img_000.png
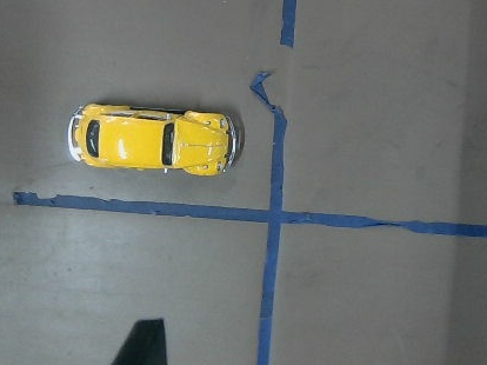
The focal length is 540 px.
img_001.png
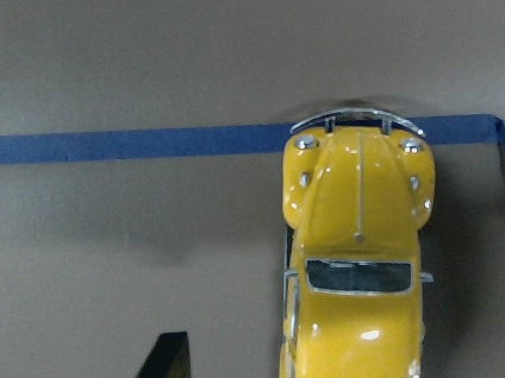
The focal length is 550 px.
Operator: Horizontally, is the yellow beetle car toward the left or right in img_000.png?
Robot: left
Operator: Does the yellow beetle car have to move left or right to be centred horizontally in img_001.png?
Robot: left
